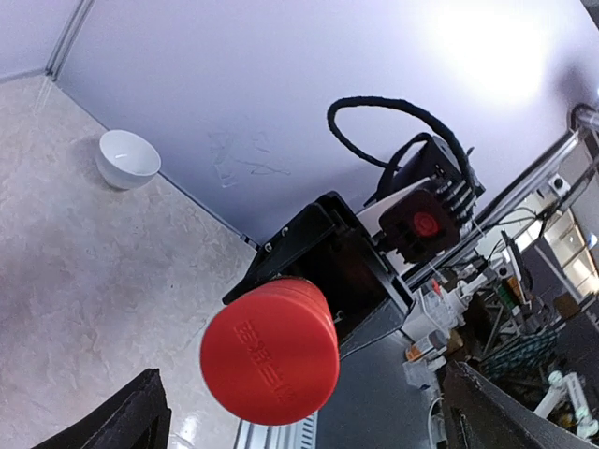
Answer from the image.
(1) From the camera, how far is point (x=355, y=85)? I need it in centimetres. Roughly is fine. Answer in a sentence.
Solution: Along the camera's viewing axis, point (x=355, y=85) is 60 centimeters out.
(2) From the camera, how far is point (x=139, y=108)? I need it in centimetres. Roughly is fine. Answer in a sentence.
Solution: Along the camera's viewing axis, point (x=139, y=108) is 65 centimeters out.
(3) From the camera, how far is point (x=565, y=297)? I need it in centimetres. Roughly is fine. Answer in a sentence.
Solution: Along the camera's viewing axis, point (x=565, y=297) is 279 centimeters out.
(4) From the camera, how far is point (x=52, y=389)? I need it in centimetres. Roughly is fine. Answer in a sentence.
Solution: Along the camera's viewing axis, point (x=52, y=389) is 24 centimeters out.
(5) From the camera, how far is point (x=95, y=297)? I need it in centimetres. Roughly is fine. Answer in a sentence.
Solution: Along the camera's viewing axis, point (x=95, y=297) is 36 centimeters out.
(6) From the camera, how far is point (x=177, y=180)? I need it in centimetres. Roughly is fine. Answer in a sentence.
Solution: Along the camera's viewing axis, point (x=177, y=180) is 72 centimeters out.
